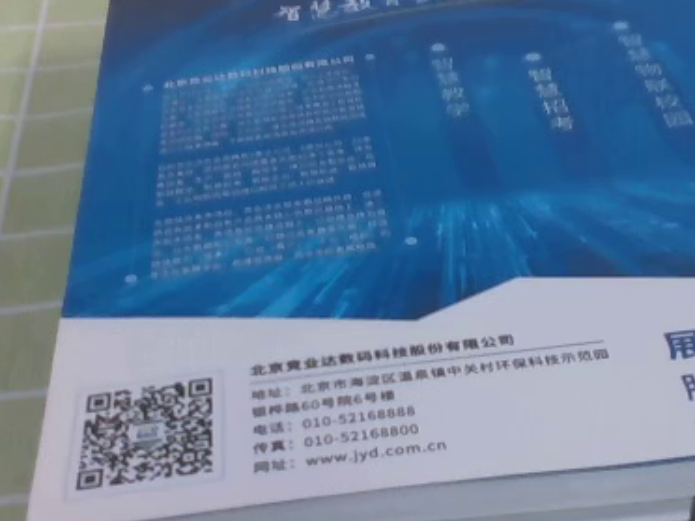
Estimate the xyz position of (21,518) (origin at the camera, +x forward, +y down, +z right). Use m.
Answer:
(0.286, 0.066, -0.083)

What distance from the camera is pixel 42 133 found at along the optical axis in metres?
0.442

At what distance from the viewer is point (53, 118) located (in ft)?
1.477

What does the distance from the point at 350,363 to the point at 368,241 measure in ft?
0.137

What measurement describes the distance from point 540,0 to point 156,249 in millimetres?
156

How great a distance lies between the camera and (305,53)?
34.5 cm

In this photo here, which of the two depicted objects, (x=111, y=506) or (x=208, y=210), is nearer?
(x=111, y=506)

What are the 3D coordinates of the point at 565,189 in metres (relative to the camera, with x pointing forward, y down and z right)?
(0.276, -0.017, 0.053)

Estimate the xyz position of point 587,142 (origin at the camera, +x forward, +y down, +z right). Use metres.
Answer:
(0.292, -0.030, 0.061)

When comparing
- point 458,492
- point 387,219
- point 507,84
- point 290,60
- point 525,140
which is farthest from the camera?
point 290,60

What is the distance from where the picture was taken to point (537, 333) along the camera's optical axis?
9.32 inches

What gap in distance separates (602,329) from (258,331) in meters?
0.073

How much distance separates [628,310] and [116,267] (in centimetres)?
11.8

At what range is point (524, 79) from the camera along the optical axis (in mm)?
320

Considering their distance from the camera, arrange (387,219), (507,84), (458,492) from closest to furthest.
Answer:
1. (458,492)
2. (387,219)
3. (507,84)

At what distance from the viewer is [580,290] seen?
0.246 metres

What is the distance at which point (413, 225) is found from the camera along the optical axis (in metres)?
0.271

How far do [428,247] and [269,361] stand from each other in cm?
5.0

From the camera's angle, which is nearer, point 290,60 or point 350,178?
point 350,178

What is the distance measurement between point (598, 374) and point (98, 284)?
116 mm

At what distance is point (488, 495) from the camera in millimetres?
211

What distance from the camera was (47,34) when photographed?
1.672ft
